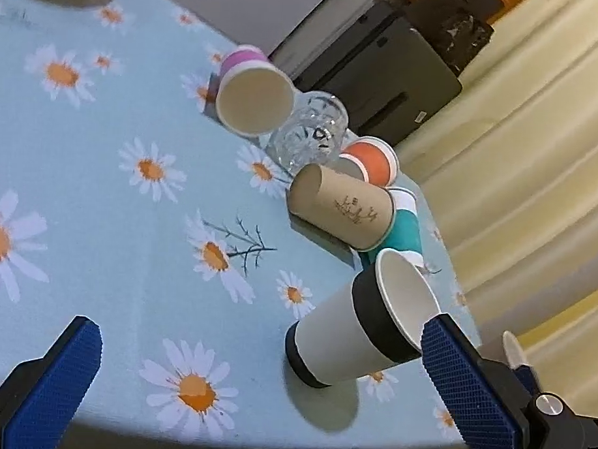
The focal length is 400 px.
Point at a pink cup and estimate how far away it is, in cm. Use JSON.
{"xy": [256, 94], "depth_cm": 36.8}
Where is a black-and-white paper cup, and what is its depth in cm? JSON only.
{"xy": [368, 326], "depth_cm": 21.6}
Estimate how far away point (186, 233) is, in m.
0.267
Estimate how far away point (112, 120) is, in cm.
27.7
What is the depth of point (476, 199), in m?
1.154
